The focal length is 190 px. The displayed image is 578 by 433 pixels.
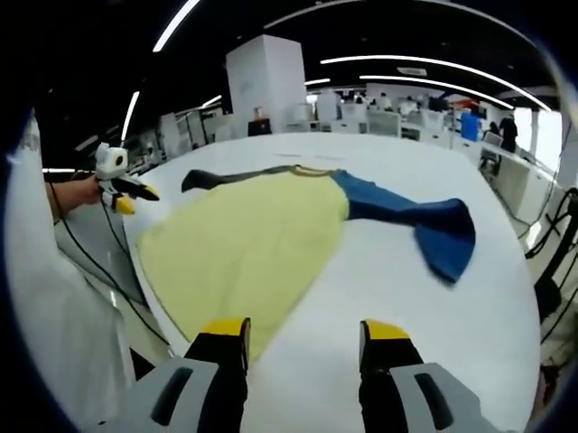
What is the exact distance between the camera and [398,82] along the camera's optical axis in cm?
386.1

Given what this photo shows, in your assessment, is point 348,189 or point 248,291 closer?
point 248,291

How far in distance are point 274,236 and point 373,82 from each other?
21.192 feet

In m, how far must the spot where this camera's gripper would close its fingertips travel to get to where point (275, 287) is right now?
0.050

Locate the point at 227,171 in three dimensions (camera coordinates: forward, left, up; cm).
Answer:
(58.5, 23.3, 19.0)

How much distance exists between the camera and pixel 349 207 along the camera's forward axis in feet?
0.897

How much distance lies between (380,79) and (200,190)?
634.9cm

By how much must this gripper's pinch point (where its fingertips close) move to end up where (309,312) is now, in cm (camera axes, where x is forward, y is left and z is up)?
(1.8, 0.2, -1.2)

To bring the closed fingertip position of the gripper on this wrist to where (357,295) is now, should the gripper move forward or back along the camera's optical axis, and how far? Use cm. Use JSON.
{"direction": "forward", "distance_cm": 2.7}

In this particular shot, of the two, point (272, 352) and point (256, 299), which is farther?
point (256, 299)

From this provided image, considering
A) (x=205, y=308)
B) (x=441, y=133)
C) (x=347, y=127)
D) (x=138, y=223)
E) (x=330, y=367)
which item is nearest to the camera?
(x=330, y=367)

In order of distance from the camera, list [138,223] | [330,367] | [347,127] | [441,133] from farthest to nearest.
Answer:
1. [347,127]
2. [441,133]
3. [138,223]
4. [330,367]

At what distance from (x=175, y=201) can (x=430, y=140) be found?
2305mm

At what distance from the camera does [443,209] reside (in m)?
0.211

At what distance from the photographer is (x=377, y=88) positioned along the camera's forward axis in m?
4.291

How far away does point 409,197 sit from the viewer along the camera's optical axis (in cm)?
30.3

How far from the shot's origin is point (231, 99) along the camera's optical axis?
306.2 centimetres

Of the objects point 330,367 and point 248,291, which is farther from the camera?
point 248,291

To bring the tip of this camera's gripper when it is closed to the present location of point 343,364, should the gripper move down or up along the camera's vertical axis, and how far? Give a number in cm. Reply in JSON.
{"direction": "down", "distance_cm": 3.9}

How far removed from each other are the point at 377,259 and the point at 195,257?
0.712 ft

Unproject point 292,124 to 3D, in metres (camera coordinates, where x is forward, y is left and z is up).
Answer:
(2.819, 0.090, 1.735)

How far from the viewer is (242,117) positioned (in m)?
3.140

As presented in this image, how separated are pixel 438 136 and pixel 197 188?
2270mm

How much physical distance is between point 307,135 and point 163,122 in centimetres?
543.5

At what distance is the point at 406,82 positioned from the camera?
372.4 centimetres

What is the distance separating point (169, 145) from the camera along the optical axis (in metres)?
4.297

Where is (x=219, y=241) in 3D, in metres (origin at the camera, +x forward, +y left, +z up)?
(0.237, 0.103, -0.016)
